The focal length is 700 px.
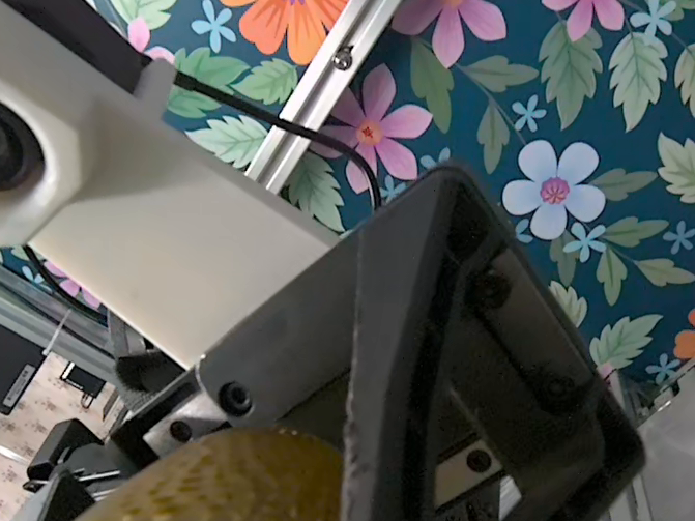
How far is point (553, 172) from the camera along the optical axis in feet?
1.914

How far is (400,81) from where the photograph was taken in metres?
0.575

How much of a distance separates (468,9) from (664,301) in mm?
301

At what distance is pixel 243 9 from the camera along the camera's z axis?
573 millimetres

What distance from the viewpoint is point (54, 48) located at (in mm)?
153

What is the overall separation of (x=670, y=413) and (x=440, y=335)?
21.44 inches

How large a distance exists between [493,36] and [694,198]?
0.213 metres

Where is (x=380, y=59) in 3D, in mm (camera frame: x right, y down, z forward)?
(31, -145, 569)

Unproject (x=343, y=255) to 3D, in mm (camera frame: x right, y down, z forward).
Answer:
(0, -1, 132)

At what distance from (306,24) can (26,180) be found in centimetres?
44.7

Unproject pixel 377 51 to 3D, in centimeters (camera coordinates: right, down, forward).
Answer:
(2.8, -15.0, 56.6)

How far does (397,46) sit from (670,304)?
32.7cm

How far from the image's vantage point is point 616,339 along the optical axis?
2.120 ft

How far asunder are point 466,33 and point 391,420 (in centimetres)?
49.7

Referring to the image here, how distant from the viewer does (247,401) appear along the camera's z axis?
0.150m

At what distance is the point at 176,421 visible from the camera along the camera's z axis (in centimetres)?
16.5

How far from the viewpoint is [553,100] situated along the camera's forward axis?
557 mm

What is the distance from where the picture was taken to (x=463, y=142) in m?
0.588

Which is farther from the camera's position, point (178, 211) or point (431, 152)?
point (431, 152)
